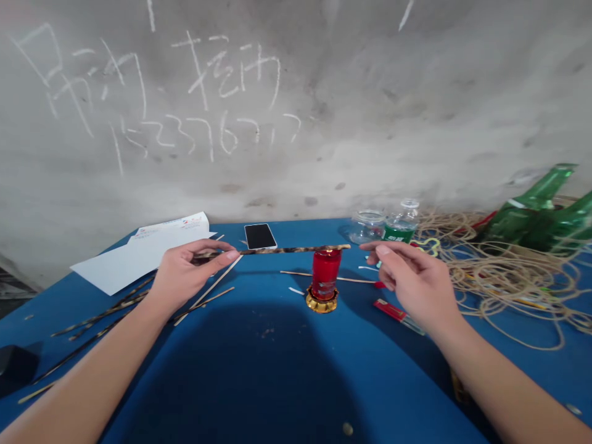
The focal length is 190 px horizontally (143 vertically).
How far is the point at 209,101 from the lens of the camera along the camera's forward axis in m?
0.465

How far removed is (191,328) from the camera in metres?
0.298

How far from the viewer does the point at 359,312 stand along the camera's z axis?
0.344 metres

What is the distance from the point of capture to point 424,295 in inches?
8.43

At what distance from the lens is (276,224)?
2.167ft

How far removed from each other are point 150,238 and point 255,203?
14.21 inches

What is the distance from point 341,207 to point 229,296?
0.528m

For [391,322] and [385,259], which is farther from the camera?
[391,322]

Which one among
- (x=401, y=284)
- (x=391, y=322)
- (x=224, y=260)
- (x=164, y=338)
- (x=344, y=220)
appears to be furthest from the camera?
(x=344, y=220)

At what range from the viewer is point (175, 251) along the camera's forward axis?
245 mm

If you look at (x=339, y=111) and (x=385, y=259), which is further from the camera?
(x=339, y=111)

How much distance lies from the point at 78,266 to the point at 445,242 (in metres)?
0.953

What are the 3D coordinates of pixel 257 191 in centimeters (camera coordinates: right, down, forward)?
(-13.3, -13.6, 65.0)

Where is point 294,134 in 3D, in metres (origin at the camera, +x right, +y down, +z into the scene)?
(-0.005, -0.326, 0.546)

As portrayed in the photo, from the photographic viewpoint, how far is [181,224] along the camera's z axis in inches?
25.36

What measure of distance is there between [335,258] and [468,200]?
2.488 feet

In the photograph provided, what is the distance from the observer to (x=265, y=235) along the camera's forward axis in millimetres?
573

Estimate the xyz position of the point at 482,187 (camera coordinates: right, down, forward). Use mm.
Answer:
(633, -157, 715)

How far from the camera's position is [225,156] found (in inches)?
22.06

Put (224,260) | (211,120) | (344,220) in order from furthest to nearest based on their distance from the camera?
(344,220), (211,120), (224,260)

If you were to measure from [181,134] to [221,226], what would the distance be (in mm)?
373

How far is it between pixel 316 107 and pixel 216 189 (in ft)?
1.392

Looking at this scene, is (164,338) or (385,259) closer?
(385,259)
